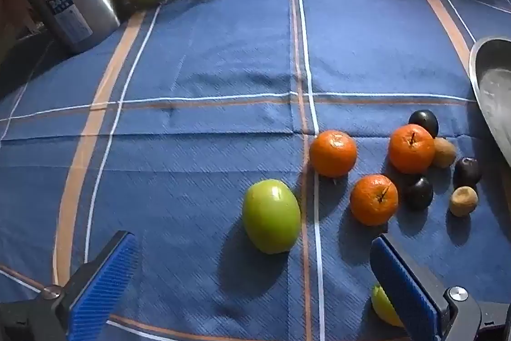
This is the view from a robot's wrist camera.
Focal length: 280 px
[request] Does the left half of the photo contain more or less of the smaller green fruit at (384, 309) than the right half?
(1) less
(2) more
[reply] 1
[request] From the camera's angle, does the smaller green fruit at (384, 309) head right if it's pushed at the green apple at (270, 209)?
(1) no
(2) yes
[reply] 1
